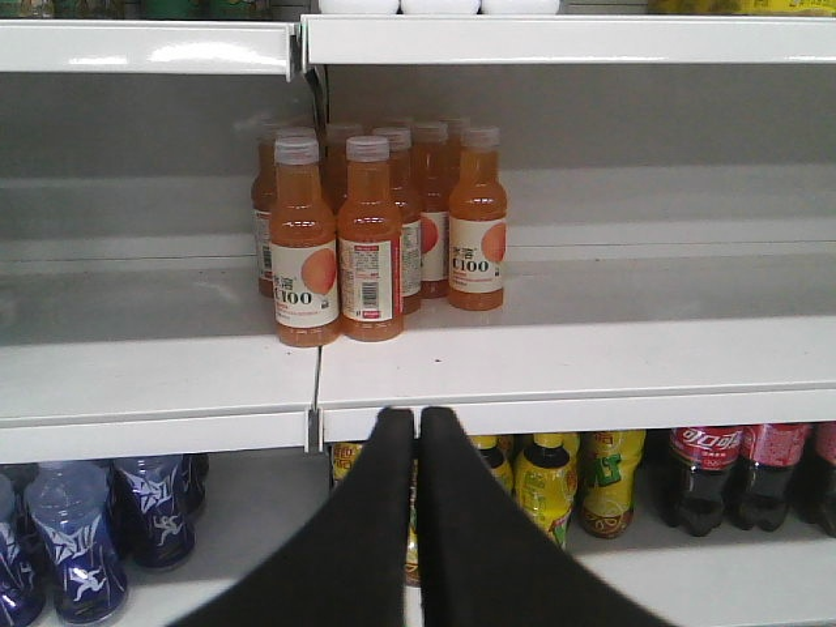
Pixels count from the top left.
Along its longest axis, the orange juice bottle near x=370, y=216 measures 19.8 centimeters.
